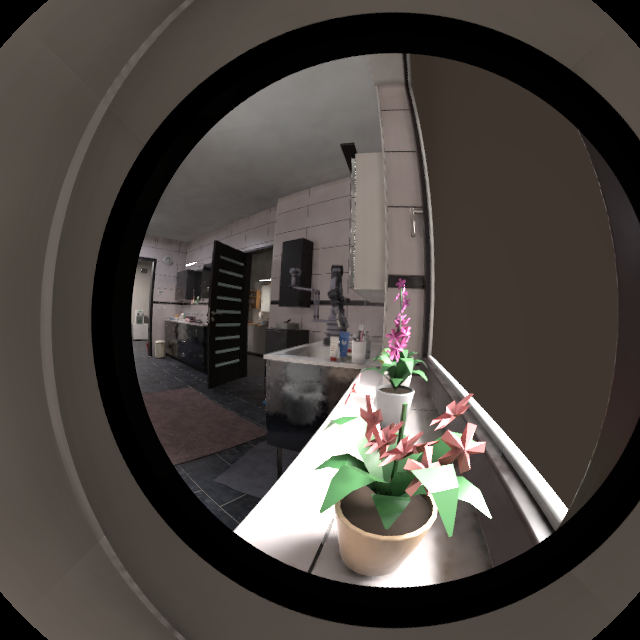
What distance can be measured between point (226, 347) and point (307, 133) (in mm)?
2953

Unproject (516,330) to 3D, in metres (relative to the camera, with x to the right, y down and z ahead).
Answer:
(1.764, 0.094, 1.795)

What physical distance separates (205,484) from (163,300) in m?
4.924

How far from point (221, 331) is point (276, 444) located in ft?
8.197

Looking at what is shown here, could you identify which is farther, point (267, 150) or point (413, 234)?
point (267, 150)

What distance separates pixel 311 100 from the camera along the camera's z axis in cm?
141.4

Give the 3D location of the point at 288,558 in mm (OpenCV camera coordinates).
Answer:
(-28, 213, 154)

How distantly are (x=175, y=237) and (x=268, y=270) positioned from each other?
2560 millimetres

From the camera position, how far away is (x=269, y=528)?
7.57 inches

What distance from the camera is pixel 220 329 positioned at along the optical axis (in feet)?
11.066

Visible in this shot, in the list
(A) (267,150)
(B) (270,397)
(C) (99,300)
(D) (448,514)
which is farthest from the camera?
(A) (267,150)

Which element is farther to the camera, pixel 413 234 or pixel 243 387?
pixel 243 387

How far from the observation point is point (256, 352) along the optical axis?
6.038 metres

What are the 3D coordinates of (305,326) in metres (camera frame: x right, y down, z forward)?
(-0.168, 0.075, 2.924)

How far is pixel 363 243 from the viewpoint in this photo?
1036mm

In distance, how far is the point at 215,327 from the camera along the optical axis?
325.1cm

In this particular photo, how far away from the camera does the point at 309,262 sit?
282.9 cm

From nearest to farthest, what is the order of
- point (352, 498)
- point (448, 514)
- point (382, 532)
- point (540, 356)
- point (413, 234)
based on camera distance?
1. point (448, 514)
2. point (382, 532)
3. point (352, 498)
4. point (413, 234)
5. point (540, 356)

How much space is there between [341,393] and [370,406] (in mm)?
1038

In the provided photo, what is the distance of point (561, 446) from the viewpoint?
1339 mm

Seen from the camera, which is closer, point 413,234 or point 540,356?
point 413,234

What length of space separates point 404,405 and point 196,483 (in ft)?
5.394

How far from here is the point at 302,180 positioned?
2747mm
